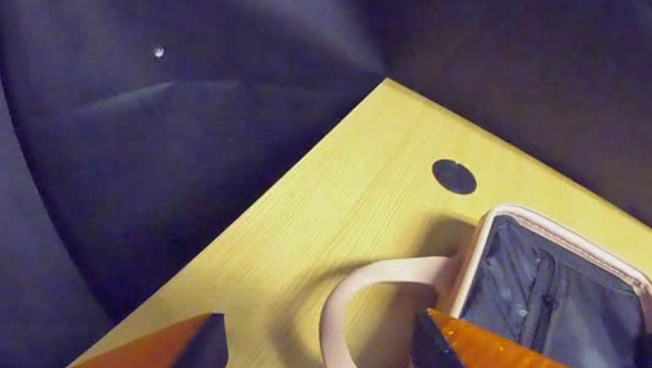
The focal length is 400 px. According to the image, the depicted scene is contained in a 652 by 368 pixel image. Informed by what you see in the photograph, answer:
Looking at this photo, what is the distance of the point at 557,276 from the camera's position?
0.276 meters

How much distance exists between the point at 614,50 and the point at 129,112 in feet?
1.814

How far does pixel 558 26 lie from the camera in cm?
31.4

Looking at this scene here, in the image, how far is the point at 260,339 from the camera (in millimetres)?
243

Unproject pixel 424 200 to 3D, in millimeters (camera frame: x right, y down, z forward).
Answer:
(98, 20, 384)

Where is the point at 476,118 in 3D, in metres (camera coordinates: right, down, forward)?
(0.206, -0.098, 0.501)

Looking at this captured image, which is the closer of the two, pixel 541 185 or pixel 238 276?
pixel 238 276

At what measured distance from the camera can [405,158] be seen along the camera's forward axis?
0.421m

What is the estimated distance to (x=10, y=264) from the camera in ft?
1.161

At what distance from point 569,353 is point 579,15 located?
340 mm

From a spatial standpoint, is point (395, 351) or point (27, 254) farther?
point (27, 254)

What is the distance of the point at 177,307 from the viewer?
0.791 ft

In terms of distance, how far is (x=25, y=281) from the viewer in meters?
0.378

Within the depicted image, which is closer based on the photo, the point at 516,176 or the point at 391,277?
the point at 391,277

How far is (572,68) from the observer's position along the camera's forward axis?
345 mm

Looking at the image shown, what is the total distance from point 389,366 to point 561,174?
410mm

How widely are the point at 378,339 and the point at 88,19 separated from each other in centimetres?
42.1
